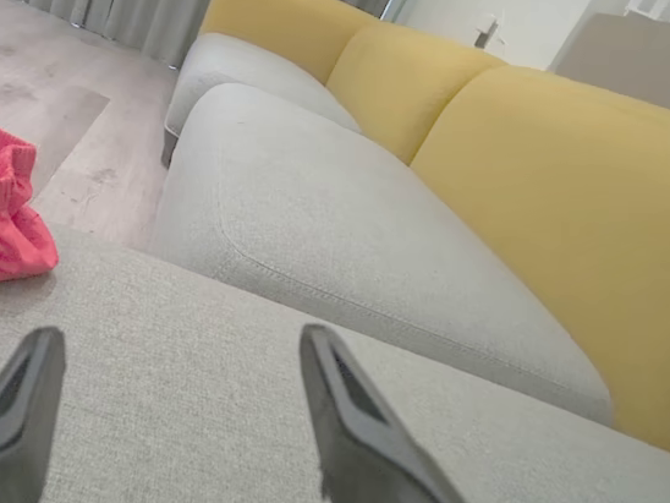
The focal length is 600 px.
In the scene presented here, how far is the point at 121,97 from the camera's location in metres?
2.32

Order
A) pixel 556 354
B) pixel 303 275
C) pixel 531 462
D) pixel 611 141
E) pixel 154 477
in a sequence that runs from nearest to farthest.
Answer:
1. pixel 154 477
2. pixel 531 462
3. pixel 303 275
4. pixel 556 354
5. pixel 611 141

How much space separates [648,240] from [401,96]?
1138mm

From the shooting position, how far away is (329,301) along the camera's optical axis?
0.66 m

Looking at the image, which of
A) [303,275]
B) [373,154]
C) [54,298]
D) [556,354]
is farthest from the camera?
[373,154]

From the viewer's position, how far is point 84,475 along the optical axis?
0.704ft

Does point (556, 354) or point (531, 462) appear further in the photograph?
point (556, 354)

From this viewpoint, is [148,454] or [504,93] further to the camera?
[504,93]

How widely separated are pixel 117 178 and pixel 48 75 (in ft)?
2.83

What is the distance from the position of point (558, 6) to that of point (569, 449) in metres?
1.89

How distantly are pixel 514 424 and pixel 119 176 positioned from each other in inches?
53.54

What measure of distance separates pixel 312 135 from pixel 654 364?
67.8 centimetres

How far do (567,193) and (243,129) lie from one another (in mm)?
567

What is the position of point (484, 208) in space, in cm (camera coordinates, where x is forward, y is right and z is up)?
(135.2, 29.5, 8.5)

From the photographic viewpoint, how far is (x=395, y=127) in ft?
6.28

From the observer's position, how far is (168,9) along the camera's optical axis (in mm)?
3394

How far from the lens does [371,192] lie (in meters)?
1.00

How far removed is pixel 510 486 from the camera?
1.217ft

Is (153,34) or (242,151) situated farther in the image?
(153,34)

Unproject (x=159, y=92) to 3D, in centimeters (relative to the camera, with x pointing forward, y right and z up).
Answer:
(271.0, -79.7, 74.0)

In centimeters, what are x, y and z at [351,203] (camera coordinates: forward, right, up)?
(88.0, 1.9, 6.6)

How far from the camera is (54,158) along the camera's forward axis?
1.46m

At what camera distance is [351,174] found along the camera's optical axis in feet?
3.48
